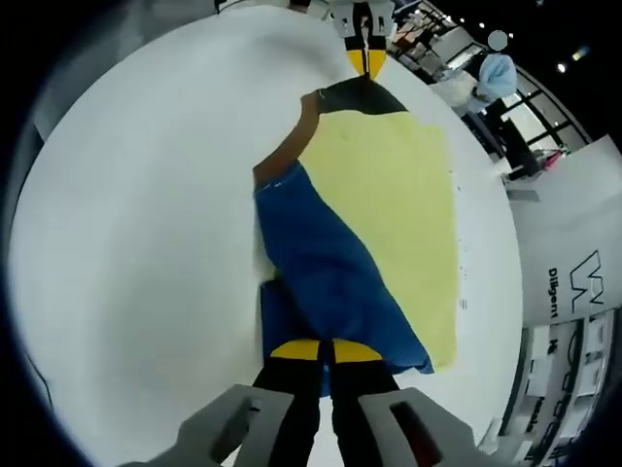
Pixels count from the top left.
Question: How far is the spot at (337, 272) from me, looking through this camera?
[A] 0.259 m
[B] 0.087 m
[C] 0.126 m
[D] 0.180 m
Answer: [C]

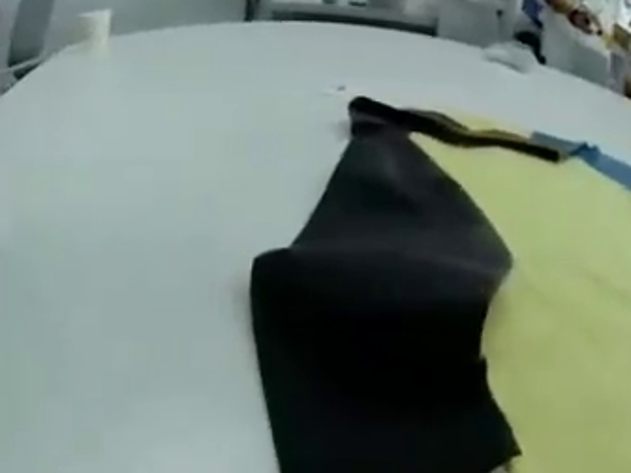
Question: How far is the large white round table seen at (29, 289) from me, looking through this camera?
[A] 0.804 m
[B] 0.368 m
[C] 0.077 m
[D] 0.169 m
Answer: [D]

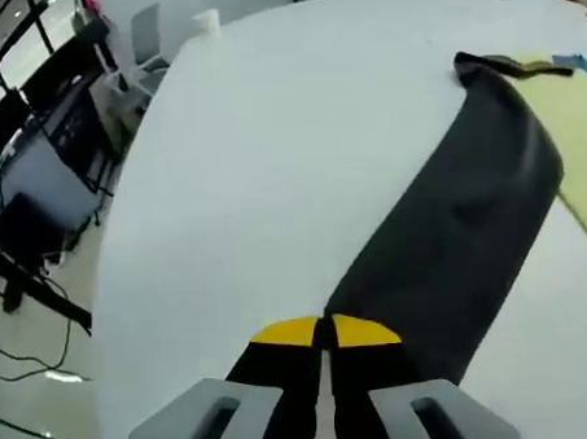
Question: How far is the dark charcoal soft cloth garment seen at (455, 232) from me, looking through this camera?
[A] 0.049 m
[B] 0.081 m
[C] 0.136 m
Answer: [C]

